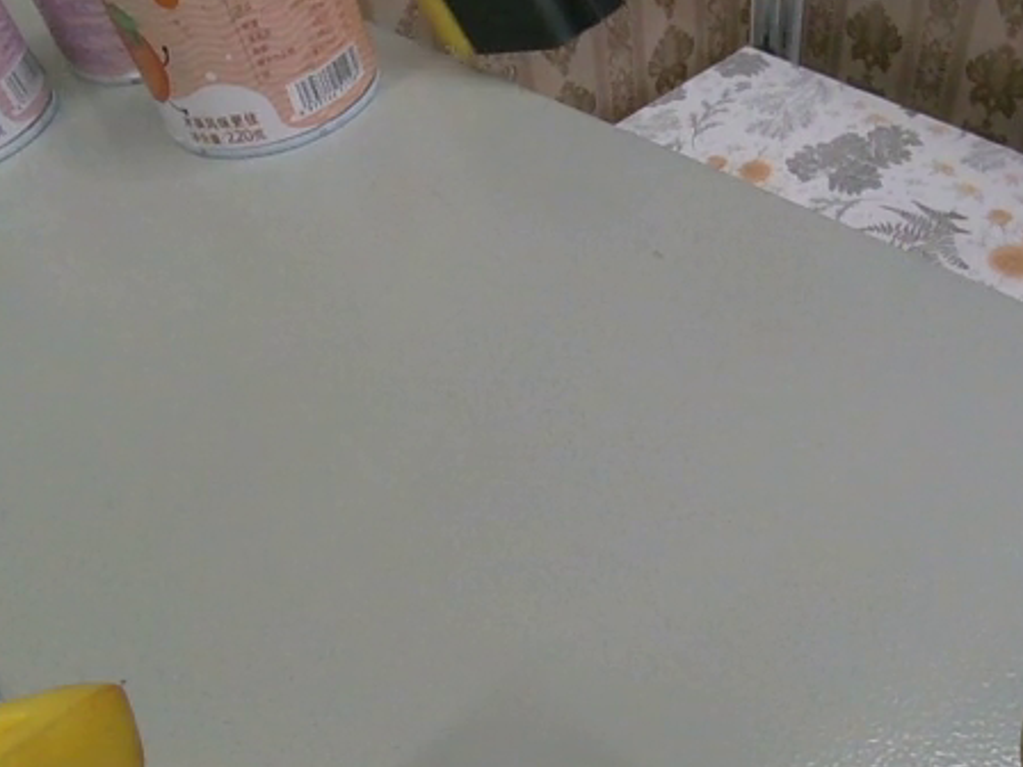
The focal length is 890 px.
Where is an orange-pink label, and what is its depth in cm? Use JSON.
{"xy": [247, 39], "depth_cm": 25.7}
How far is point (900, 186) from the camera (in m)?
0.788
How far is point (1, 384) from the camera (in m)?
0.224
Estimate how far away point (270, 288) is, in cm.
23.7
